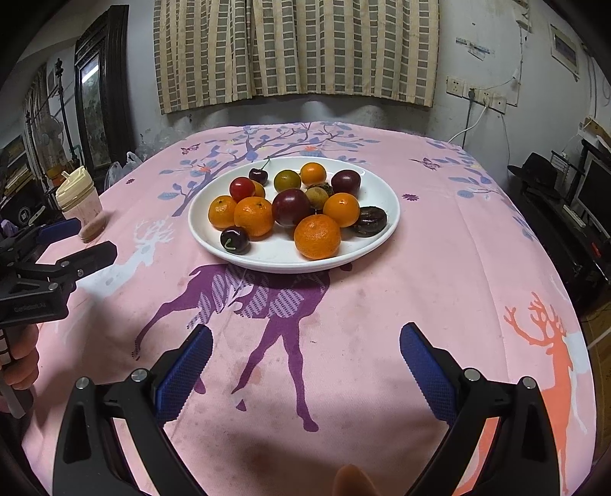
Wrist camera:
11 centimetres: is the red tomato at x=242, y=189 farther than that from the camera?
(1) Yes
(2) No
(1)

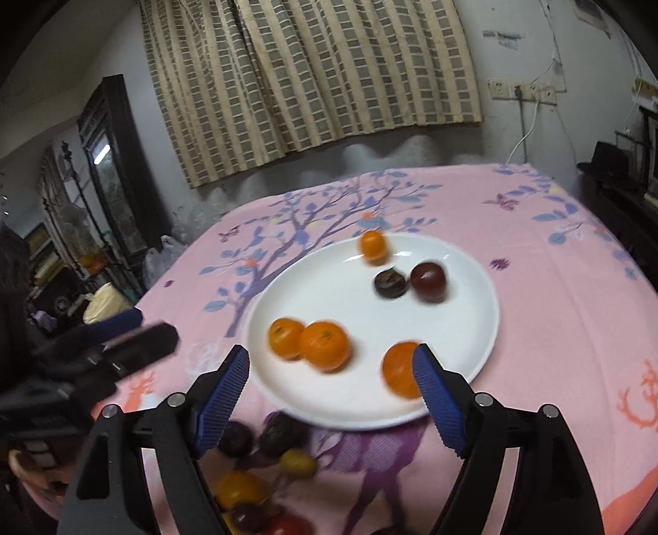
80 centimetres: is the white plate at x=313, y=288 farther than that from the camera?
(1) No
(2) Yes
(1)

